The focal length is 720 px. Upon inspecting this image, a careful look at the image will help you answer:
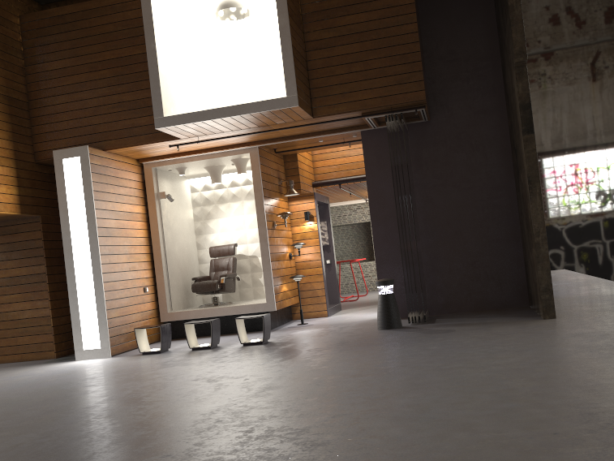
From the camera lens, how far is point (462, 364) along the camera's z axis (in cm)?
626

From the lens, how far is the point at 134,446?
4.55 m

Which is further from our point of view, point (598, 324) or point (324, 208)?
point (324, 208)

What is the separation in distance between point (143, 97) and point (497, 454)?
28.2 feet

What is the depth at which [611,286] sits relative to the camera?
12948 millimetres

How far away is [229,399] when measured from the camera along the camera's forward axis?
5843mm

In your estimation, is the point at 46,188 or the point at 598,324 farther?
the point at 46,188

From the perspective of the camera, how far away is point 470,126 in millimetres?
11154

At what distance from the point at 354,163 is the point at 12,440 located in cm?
1026

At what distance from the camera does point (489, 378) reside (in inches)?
216

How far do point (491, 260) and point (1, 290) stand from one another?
7.66 metres

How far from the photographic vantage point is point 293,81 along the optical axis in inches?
368

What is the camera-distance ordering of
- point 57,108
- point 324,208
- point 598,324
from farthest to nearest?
1. point 324,208
2. point 57,108
3. point 598,324

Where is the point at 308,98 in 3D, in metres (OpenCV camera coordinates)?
(0.02, -1.84, 10.11)

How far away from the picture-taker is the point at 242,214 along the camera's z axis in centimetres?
1352

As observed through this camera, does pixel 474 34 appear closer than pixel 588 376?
No

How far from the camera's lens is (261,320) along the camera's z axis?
11.9m

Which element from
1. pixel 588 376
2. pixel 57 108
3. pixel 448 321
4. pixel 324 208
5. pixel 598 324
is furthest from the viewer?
pixel 324 208

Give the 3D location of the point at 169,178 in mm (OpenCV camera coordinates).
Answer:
(-2437, -913, 12816)

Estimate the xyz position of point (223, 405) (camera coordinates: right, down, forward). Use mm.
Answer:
(-659, 1379, 5624)

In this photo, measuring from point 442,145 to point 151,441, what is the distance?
25.5 feet

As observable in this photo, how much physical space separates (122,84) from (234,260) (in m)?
3.77

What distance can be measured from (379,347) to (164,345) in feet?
11.6
